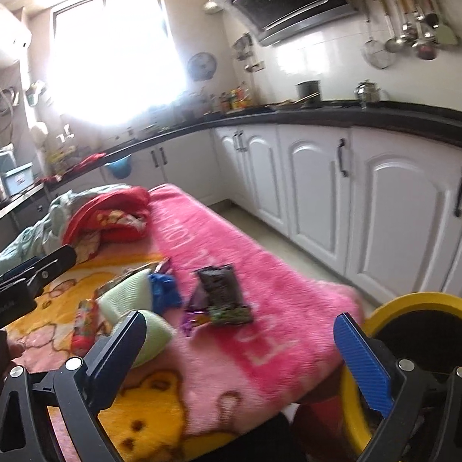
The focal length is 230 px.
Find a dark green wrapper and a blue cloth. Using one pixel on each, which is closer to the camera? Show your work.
Dark green wrapper: at (223, 294), depth ≈ 25.5 cm
Blue cloth: at (164, 292), depth ≈ 30.5 cm
Depths: 25.5 < 30.5
Closer to the camera: dark green wrapper
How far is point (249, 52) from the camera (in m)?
1.50
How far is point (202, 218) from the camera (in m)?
0.51
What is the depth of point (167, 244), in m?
0.45
